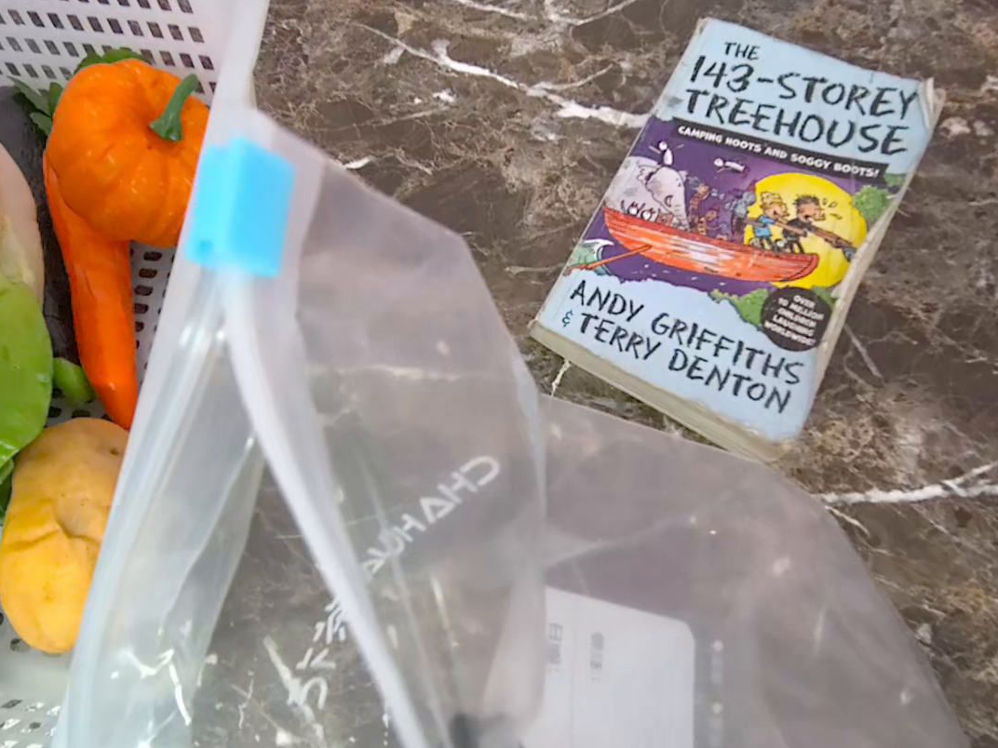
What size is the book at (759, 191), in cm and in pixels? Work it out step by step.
Physical size ≈ 20.3 cm
Edge pixels: (653, 405), (827, 56)
Size in the image = √((827 - 653)² + (405 - 56)²) = 390 px
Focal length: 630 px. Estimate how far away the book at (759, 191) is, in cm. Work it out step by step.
Distance from the camera = focal length × physical size / size in the image = 630 × 20.3 / 390 = 32.8 cm
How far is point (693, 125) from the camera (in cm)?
33.2
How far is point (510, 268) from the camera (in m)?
0.339
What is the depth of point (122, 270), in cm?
31.6
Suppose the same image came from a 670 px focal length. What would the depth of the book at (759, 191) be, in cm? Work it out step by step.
Distance from the camera = focal length × physical size / size in the image = 670 × 20.3 / 390 = 34.9 cm
